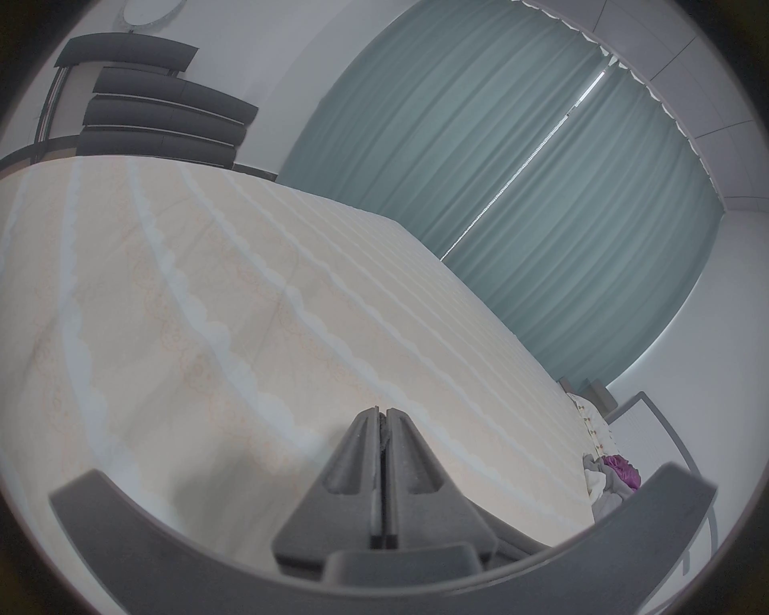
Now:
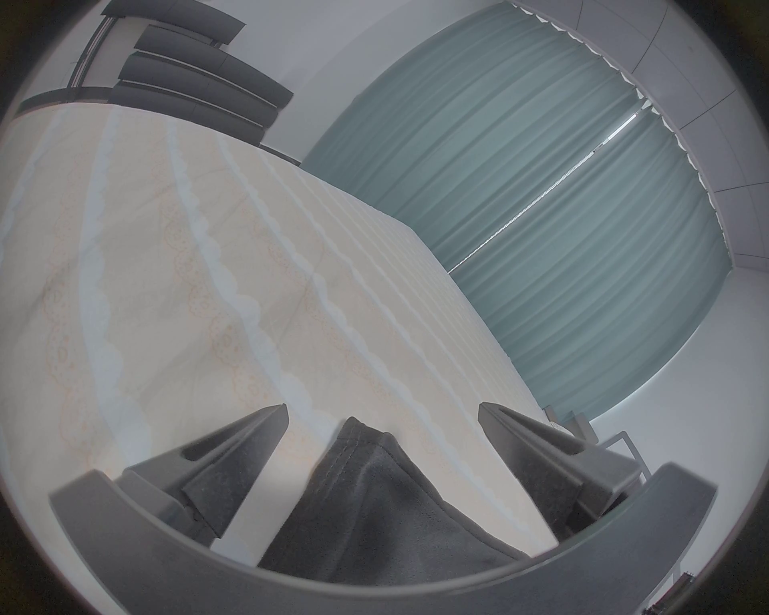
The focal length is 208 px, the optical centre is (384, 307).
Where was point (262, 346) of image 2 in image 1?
[236, 370]
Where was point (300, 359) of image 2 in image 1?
[277, 376]
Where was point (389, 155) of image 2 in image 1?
[364, 152]
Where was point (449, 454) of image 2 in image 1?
[455, 450]
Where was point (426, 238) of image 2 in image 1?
[414, 228]
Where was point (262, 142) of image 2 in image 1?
[236, 161]
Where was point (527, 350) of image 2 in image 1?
[533, 324]
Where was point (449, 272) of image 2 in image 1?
[442, 258]
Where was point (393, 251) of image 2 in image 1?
[377, 247]
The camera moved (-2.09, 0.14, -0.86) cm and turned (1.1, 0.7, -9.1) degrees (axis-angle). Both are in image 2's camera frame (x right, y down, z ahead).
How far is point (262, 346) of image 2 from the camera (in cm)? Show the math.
In image 1: (236, 370)
Lens distortion: too large to triangulate
Depth by eye ≈ 10.8 cm
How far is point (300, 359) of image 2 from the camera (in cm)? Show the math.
In image 1: (277, 376)
Lens distortion: too large to triangulate
Depth by eye ≈ 12.3 cm
